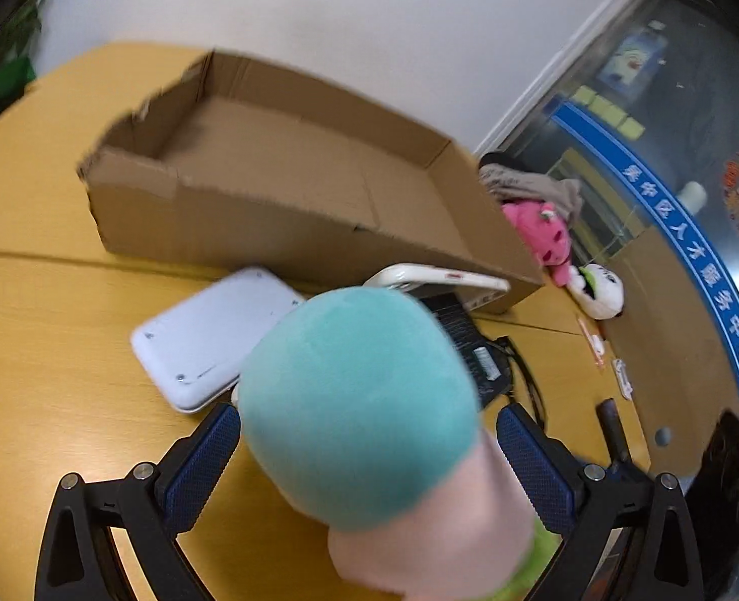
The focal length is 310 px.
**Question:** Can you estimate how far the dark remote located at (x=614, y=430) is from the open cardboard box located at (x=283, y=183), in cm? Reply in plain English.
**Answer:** A string stretched from the open cardboard box located at (x=283, y=183) to the dark remote located at (x=614, y=430) would measure 65 centimeters.

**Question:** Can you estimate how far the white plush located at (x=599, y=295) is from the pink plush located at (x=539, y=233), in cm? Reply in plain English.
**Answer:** A string stretched from the pink plush located at (x=539, y=233) to the white plush located at (x=599, y=295) would measure 25 centimeters.

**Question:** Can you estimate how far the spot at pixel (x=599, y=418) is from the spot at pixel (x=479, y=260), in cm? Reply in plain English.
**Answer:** A string stretched from the spot at pixel (x=479, y=260) to the spot at pixel (x=599, y=418) would measure 37 centimeters.

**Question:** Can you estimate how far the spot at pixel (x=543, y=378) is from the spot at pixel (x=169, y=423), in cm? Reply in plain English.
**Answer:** A string stretched from the spot at pixel (x=169, y=423) to the spot at pixel (x=543, y=378) would measure 43 centimeters.

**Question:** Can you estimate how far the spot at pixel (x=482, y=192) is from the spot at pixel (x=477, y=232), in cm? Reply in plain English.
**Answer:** A string stretched from the spot at pixel (x=477, y=232) to the spot at pixel (x=482, y=192) would measure 7 centimeters.

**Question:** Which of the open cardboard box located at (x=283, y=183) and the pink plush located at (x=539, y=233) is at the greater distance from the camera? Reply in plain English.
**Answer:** Comparing how far the open cardboard box located at (x=283, y=183) and the pink plush located at (x=539, y=233) are from the camera, the farther is the pink plush.

